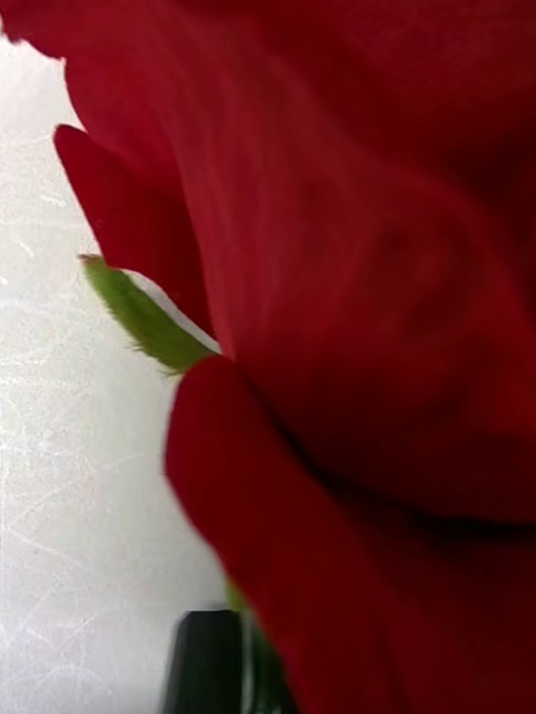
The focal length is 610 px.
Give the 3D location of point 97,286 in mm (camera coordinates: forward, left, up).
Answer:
(95, 27, 11)

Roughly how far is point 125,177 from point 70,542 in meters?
0.063

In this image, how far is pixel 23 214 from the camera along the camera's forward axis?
9.3cm

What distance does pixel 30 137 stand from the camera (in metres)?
0.090

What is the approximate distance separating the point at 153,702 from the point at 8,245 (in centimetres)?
8.6

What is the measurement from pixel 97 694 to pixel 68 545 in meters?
0.031

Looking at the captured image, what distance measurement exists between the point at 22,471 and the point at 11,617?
0.094ft

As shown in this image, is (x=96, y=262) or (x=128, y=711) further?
(x=128, y=711)

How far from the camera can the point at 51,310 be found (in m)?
0.097

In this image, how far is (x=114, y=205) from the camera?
0.090 metres

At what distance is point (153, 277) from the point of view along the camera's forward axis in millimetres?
92

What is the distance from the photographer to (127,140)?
0.086 m

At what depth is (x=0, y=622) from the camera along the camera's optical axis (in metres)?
0.110

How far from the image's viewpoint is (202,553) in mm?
107

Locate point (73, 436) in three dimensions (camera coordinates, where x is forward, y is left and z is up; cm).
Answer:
(10.2, 3.3, -1.3)

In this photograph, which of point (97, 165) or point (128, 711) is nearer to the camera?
point (97, 165)

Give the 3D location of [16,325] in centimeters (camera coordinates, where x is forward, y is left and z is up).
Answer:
(9.7, 4.1, 0.5)

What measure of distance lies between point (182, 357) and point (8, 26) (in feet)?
0.181

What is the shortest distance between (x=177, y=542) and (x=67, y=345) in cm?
3.9

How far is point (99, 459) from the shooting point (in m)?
0.103
